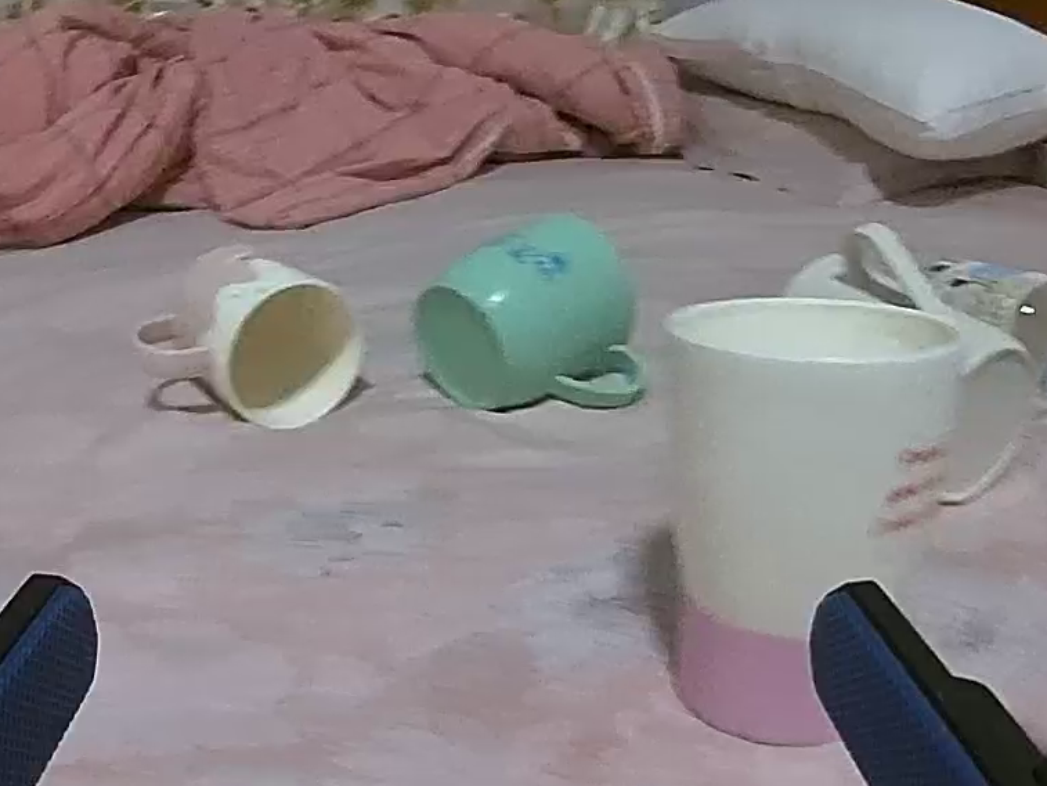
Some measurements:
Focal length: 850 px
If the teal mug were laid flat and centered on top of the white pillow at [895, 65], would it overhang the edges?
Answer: No
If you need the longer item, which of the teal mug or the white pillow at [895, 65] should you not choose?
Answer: The teal mug
